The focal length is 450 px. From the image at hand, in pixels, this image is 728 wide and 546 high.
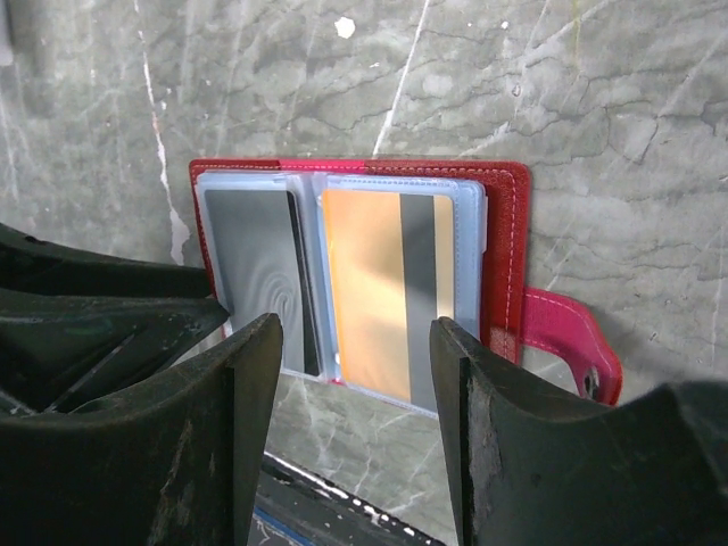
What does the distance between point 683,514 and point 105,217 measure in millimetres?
319

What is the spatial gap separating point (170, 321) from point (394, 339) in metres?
0.100

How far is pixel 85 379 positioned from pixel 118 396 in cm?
12.6

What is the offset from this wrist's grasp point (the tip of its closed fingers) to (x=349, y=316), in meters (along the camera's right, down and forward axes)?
(-0.006, 0.002, 0.033)

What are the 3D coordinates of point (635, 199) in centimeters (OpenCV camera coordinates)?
(7.4, -2.0, 12.4)

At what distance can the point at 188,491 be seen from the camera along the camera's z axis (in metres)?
0.076

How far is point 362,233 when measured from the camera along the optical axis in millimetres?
165

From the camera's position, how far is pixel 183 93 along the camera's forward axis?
206 millimetres

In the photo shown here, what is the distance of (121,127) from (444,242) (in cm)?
19.7

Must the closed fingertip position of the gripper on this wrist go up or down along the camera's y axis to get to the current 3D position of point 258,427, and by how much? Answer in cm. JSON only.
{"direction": "down", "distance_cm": 2.7}

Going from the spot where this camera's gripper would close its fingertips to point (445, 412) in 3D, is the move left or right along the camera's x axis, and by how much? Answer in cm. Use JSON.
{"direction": "right", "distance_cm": 2.3}

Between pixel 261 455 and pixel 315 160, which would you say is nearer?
pixel 261 455

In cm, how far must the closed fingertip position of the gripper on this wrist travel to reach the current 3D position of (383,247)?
2.9

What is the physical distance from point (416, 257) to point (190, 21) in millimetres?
142

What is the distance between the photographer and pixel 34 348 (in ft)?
0.563

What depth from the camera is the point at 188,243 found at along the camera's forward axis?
0.799ft

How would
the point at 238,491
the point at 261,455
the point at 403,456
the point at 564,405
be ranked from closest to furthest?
the point at 564,405 → the point at 238,491 → the point at 261,455 → the point at 403,456

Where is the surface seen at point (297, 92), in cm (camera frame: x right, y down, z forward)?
(-2.9, -6.9, 17.3)

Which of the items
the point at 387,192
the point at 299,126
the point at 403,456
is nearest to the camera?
the point at 387,192

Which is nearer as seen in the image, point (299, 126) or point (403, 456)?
point (299, 126)

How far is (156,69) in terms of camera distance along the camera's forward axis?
0.690ft

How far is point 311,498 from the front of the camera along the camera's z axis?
0.263 m

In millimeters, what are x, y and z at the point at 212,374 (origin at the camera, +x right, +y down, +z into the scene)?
(-33, 22, 93)

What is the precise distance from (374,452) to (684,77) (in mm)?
192

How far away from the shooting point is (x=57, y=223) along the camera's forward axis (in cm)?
32.1

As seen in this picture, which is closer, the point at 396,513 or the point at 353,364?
the point at 353,364

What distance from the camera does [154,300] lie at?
0.634ft
